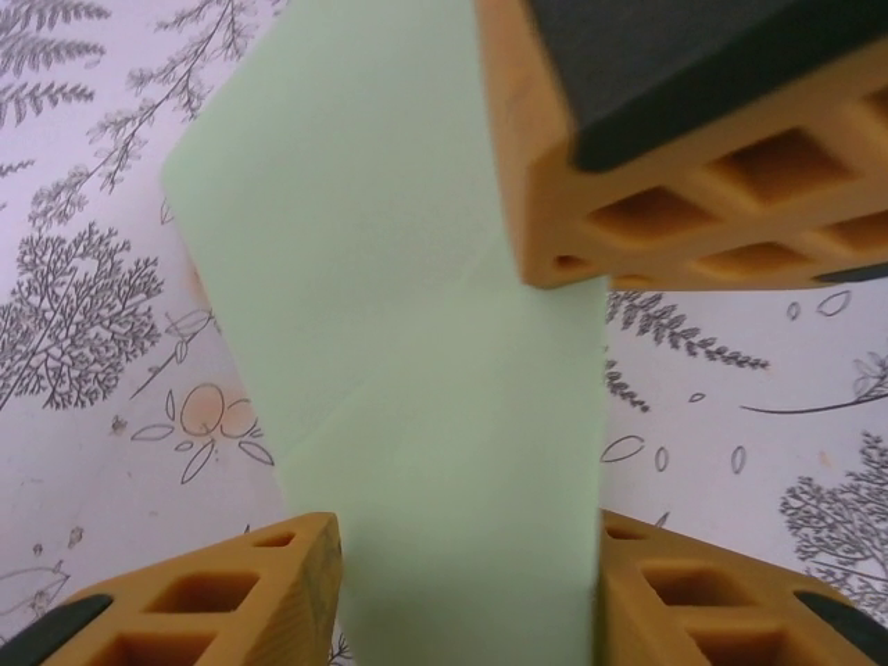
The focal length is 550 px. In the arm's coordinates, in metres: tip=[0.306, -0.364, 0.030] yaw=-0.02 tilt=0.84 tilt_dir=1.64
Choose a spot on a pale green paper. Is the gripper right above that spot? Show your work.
Pale green paper: pixel (426, 391)
Where the gripper would land: (451, 537)
Offset right in the image ≈ -0.004 m
Offset up in the image ≈ 0.027 m
Image right, in the arm's axes = (cos(yaw), sin(yaw)) = (cos(-0.02), sin(-0.02)) = (1.000, -0.020)
Image up, in the arm's axes = (-sin(yaw), cos(yaw)) = (0.020, 1.000)
Move = offset right × image right + offset up × image up = -0.004 × (1.000, -0.020) + 0.027 × (0.020, 1.000) = (-0.003, 0.027) m
Goal = tip + move = (0.306, -0.364) + (-0.003, 0.027) = (0.303, -0.337) m
Distance to move = √((-0.003)² + 0.027²) = 0.027 m
Lined up (within 0.02 m)? 0.027 ≥ 0.02, so no
